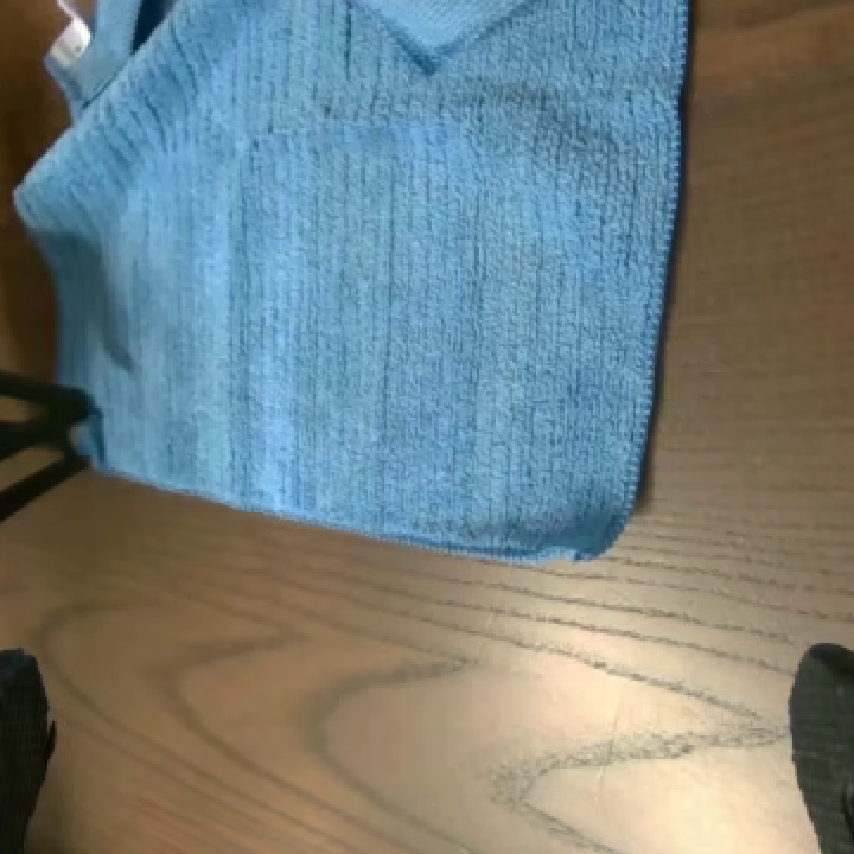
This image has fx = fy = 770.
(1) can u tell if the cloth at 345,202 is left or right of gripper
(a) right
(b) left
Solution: b
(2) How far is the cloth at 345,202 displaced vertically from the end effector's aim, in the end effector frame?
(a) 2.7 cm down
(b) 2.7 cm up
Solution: b
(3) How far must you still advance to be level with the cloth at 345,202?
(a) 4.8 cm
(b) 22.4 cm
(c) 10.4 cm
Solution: b
